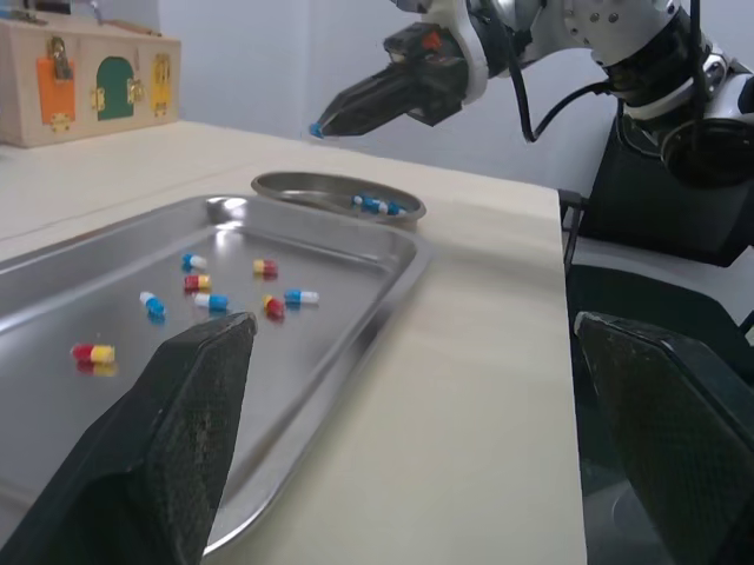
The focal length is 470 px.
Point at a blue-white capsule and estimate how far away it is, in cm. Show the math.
Location: (216, 303)
Edges: (194, 301), (227, 304)
Apparent size = sqrt((227 - 194)^2 + (304 - 301)^2) = 33 px
Actual size: about 2.1 cm
Distance = focal length * actual size / apparent size = 470 * 2.1 / 33 = 29.9 cm
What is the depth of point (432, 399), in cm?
23.3
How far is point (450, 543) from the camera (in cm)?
16.3
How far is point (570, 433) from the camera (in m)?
0.23
